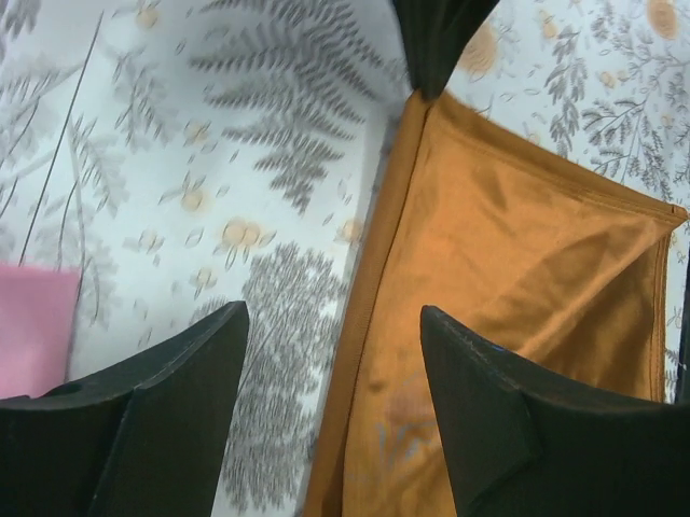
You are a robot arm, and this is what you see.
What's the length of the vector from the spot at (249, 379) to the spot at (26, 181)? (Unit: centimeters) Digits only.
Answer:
12.3
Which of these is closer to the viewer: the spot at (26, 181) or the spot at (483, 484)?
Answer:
spot at (483, 484)
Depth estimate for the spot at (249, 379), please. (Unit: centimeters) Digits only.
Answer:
19.1
